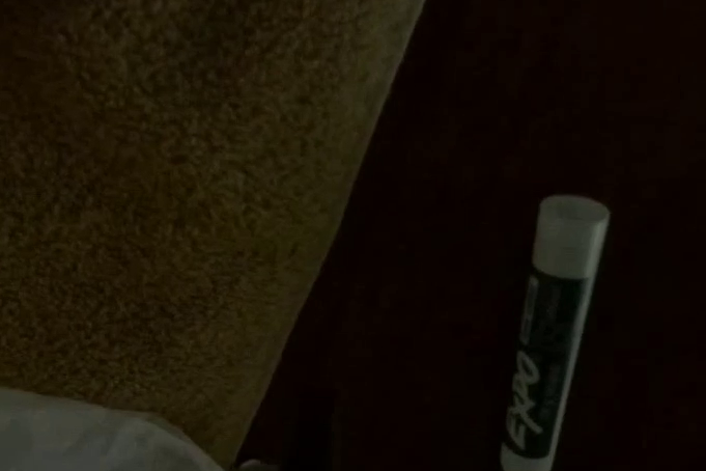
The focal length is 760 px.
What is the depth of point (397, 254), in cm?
21.3
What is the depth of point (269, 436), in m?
0.24
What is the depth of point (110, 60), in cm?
17.0
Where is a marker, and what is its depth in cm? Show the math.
Location: (554, 359)
Opposite edges: (515, 362), (573, 374)
Span in pixels = √((573 − 515)² + (374 − 362)²) = 59 px
Real span ≈ 1.7 cm
Distance = focal length × real span / span in pixels = 760 × 1.7 / 59 = 21.9 cm
